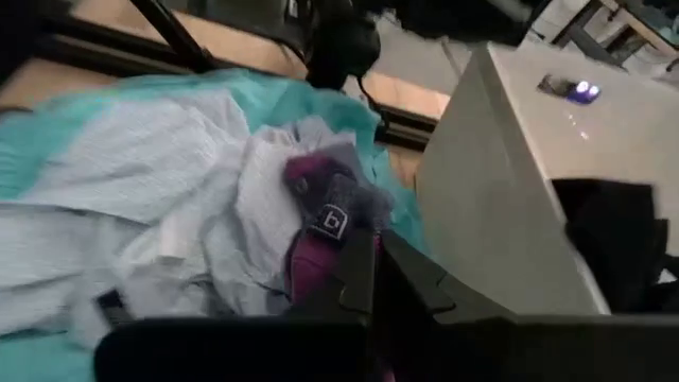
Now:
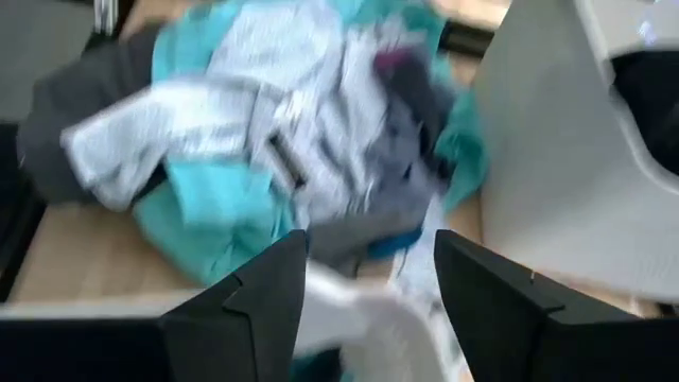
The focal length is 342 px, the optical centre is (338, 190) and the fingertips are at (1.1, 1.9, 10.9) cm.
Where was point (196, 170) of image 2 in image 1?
out of view
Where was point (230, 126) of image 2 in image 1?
[54, 278]
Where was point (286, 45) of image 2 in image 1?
[162, 154]
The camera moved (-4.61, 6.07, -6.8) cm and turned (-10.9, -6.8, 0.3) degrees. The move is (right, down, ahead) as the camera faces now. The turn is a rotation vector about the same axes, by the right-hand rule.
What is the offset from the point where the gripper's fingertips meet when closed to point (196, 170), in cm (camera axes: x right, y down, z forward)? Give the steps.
In image 1: out of view, so can't triangulate
Depth by eye: about 24.1 cm
Right of the camera = (x - centre x) * depth / focal length = (196 - 338) * 24.1 / 342 = -10.0 cm
Down from the camera = (y - centre y) * depth / focal length = (170 - 190) * 24.1 / 342 = -1.4 cm
From the fingertips = (right, down, depth) - fingertips = (-10.0, -1.4, 24.1) - (1.1, 1.9, 10.9) = (-11.1, -3.3, 13.2) cm
Between the fingers? no
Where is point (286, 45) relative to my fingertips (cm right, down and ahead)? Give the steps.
In image 1: (162, 154)
Lens distortion: small
With the camera's turn undone = (162, 154) rotated by (10.9, 6.8, -0.3) degrees = (205, 91)
Disparity in x = 205 - 286 = -81 px
Pixels from centre = 205 - 338 = -133 px
Depth = (focal length * move right - pixels from centre * move ahead) / disparity = (342 * (-4.61) - (-133) * (-6.8)) / (-81) = (-1576.62 - 904.4) / (-81) = -2481.02 / (-81) = 30.6 cm
Right of the camera = (x - centre x) * depth / focal length = (286 - 338) * 30.6 / 342 = -4.7 cm
Down from the camera = (y - centre y) * depth / focal length = (45 - 190) * 30.6 / 342 = -13.0 cm
From the fingertips = (right, down, depth) - fingertips = (-4.7, -13.0, 30.6) - (1.1, 1.9, 10.9) = (-5.8, -14.9, 19.7) cm
Between the fingers? no
